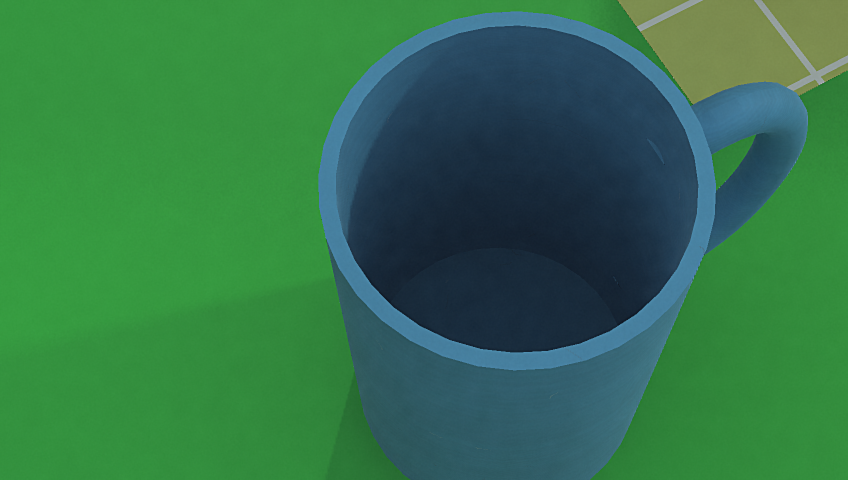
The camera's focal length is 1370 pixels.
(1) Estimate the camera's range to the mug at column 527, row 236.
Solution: It's about 33.2 centimeters away.
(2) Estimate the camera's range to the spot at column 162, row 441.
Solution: It's about 32.7 centimeters away.
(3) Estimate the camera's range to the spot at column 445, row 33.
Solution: It's about 24.6 centimeters away.
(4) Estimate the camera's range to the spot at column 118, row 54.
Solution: It's about 37.0 centimeters away.
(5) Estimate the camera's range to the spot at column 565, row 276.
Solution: It's about 33.8 centimeters away.
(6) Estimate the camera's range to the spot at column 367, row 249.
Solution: It's about 29.1 centimeters away.
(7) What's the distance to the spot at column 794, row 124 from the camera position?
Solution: Close to 26.7 centimeters.
